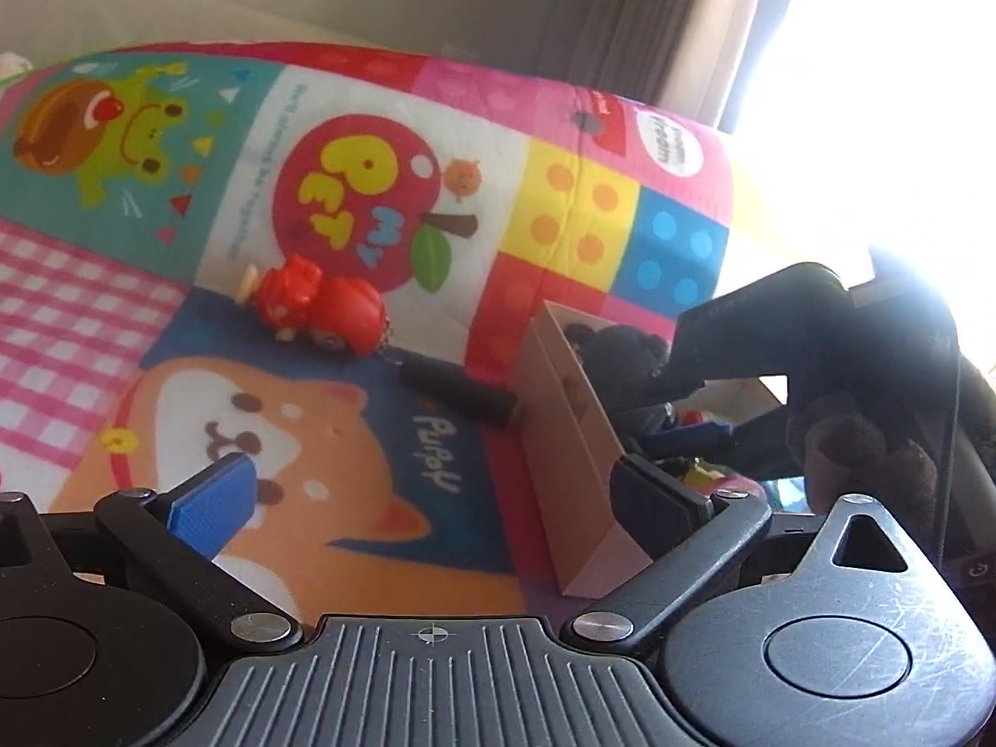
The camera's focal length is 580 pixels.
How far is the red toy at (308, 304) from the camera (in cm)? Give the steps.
Real span ≈ 9.6 cm
Endpoints: (242, 279), (386, 334)
Span in pixels = √((386 - 242)² + (334 - 279)²) = 154 px
Distance from the camera = focal length · real span / span in pixels = 580 · 9.6 / 154 = 36.2 cm
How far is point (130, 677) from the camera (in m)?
0.047
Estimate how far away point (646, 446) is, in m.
0.282
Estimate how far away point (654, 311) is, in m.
0.457
